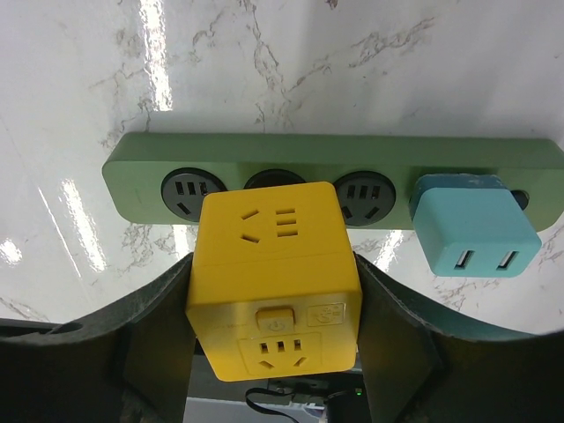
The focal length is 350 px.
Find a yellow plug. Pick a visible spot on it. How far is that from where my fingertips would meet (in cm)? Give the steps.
Where the fingertips would meet: pixel (275, 260), depth ~ 14.9 cm
Yellow plug: pixel (273, 308), depth ~ 11.7 cm
Ahead = object depth - fingertip depth = 11.7 - 14.9 = -3.2 cm
Right of the fingertips ~ 0.0 cm
Down from the fingertips ~ 1.2 cm
Straight-line distance = sqrt(ahead**2 + right**2 + down**2) = sqrt((-3.2)**2 + 0.0**2 + 1.2**2) = 3.4 cm
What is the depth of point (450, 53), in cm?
16.1
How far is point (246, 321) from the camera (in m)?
0.119
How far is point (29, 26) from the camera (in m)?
0.160
